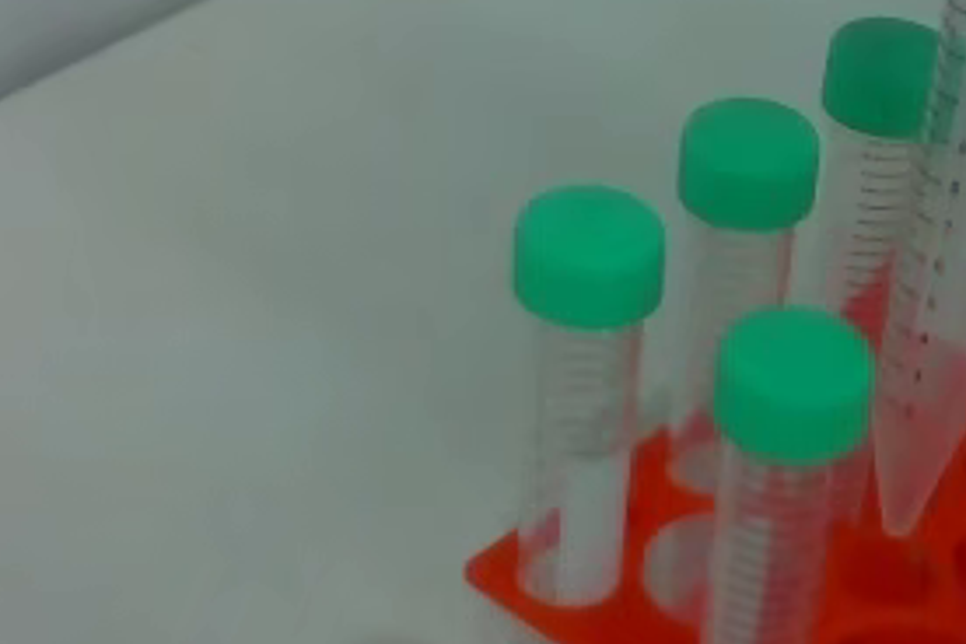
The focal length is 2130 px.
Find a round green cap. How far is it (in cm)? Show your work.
Pixel: (792, 365)
Opposite edges: (715, 386), (869, 386)
Apparent size = 869 - 715 = 154 px
Physical size ≈ 1.9 cm
Distance = focal length · physical size / apparent size = 2130 · 1.9 / 154 = 26.3 cm
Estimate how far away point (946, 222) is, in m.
0.312
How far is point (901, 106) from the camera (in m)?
0.328
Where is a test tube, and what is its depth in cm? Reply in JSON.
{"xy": [589, 243], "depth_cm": 27.7}
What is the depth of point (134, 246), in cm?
45.8
